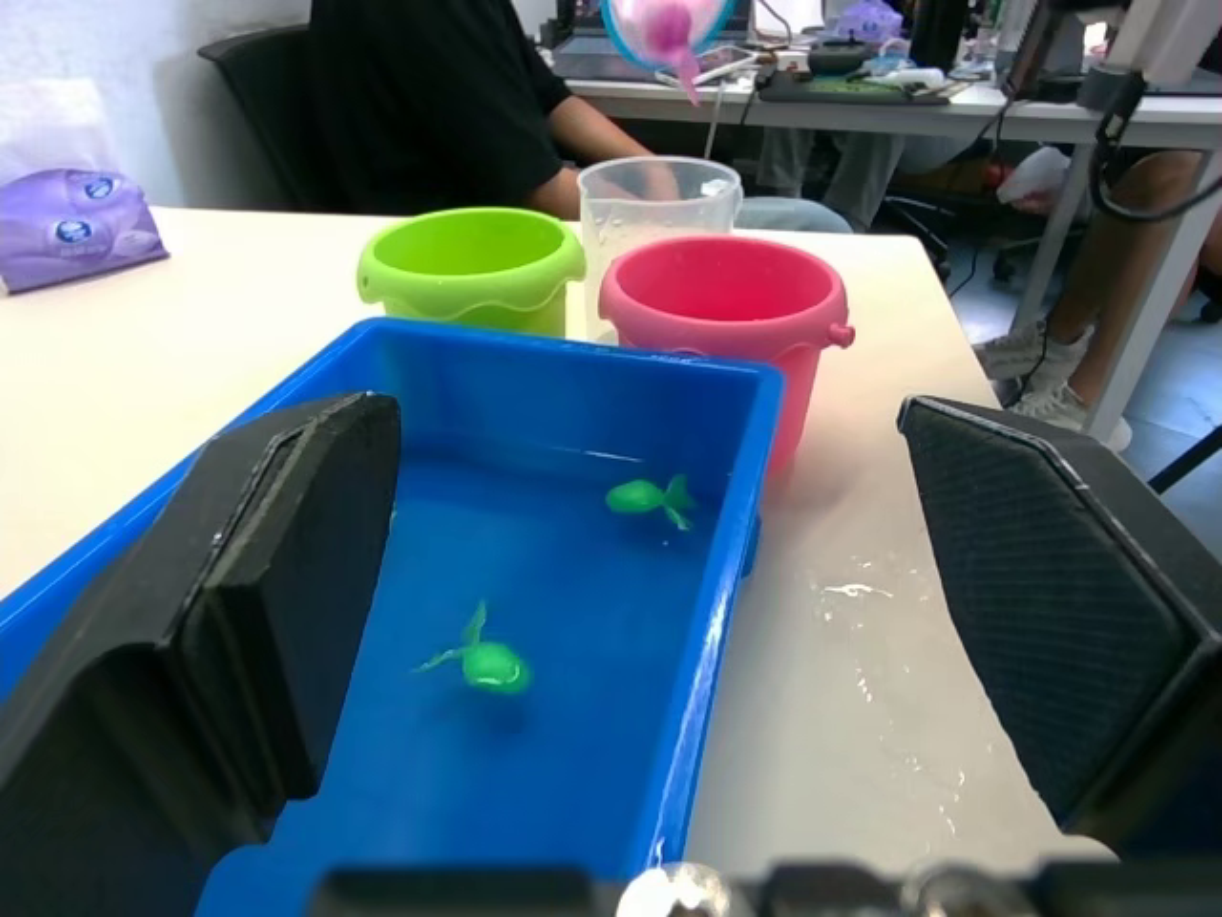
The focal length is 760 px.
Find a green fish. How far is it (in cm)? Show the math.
Pixel: (638, 495)
Opposite edges: (621, 485), (695, 506)
Size in pixels = sqrt((695 - 621)^2 + (506 - 485)^2) = 77 px
Real size: about 3.4 cm
Distance = focal length * real size / size in pixels = 760 * 3.4 / 77 = 33.6 cm
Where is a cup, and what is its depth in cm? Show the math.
Pixel: (472, 277)
Opposite edges: (366, 251), (582, 278)
Size in pixels = sqrt((582 - 366)^2 + (278 - 251)^2) = 218 px
Real size: about 11.2 cm
Distance = focal length * real size / size in pixels = 760 * 11.2 / 218 = 39.0 cm
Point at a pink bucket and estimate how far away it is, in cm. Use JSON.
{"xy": [736, 297], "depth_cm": 40.6}
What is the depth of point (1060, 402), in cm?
147.6
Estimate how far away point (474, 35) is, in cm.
89.8
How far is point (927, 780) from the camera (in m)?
0.24
